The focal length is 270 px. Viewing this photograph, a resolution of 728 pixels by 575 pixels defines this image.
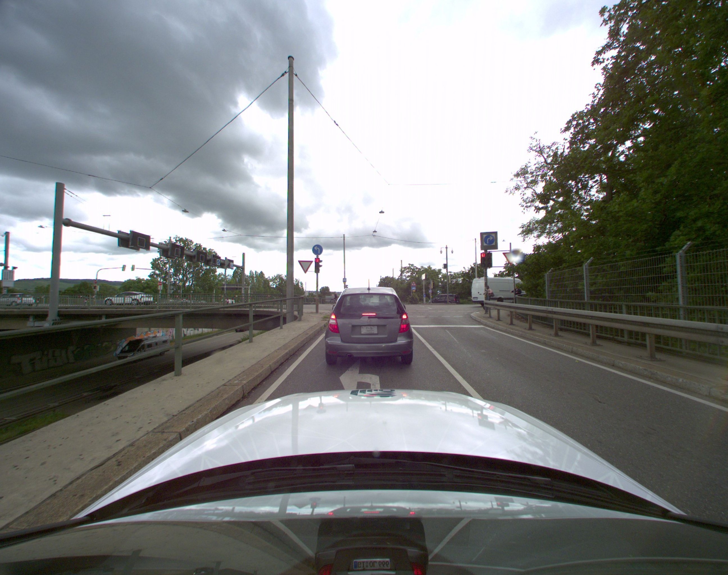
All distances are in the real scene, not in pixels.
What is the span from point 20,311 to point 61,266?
3.77 meters

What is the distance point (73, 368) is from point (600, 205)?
4771 cm

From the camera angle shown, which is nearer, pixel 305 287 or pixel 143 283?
pixel 305 287

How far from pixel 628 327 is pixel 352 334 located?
5.61 metres

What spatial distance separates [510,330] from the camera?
30.5 ft

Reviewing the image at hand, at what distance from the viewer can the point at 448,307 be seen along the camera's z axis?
23.5 meters

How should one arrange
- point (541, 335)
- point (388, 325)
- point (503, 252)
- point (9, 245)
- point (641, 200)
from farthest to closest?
point (9, 245), point (503, 252), point (641, 200), point (541, 335), point (388, 325)

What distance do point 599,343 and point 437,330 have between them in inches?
182

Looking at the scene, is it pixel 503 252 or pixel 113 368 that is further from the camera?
pixel 113 368

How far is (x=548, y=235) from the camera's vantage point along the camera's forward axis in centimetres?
1686

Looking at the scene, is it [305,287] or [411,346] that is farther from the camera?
[305,287]

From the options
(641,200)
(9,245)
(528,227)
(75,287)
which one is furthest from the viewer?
(75,287)

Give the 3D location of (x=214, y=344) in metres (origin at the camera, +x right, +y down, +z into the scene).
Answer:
(-25.91, 9.64, 45.53)

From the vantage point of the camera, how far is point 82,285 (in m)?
48.5

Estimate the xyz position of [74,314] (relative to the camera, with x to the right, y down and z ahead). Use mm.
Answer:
(-18164, 1729, 16803)

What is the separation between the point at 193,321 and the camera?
60.0 feet

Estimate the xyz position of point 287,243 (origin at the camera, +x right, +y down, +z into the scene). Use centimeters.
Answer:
(-353, -179, 1178)

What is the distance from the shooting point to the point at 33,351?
89.6 feet

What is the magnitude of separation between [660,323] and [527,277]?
36.7ft

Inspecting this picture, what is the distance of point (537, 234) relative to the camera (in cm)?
1876

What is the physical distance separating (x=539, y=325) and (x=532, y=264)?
5518 mm

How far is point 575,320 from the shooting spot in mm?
6972

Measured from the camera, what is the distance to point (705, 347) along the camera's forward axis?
4912 mm
